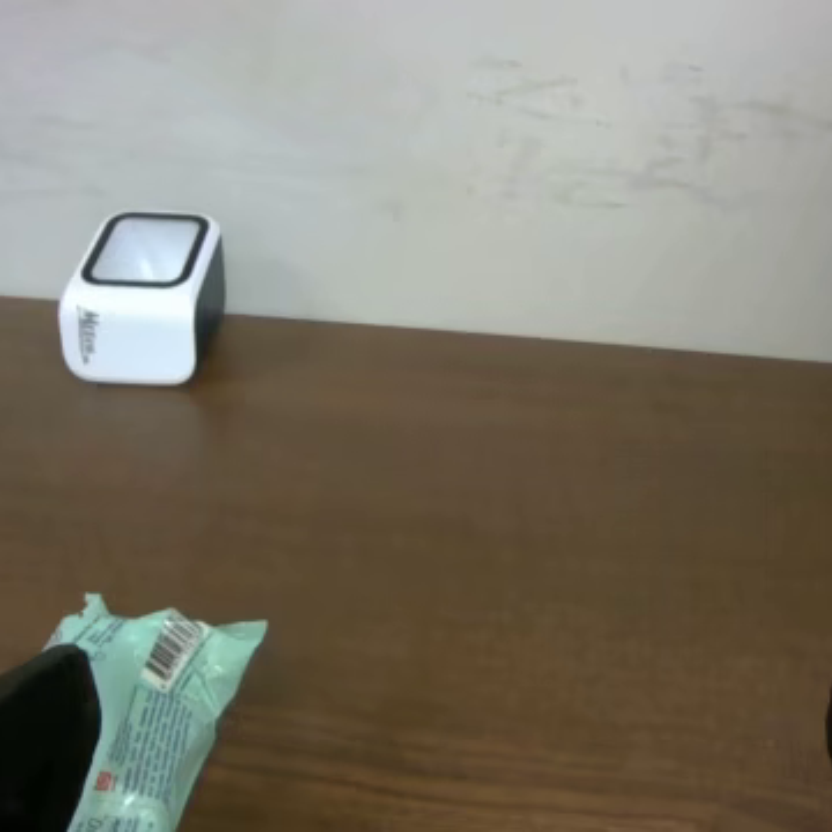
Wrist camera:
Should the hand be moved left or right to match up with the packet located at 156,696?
left
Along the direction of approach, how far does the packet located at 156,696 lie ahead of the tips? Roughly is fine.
approx. 12 cm
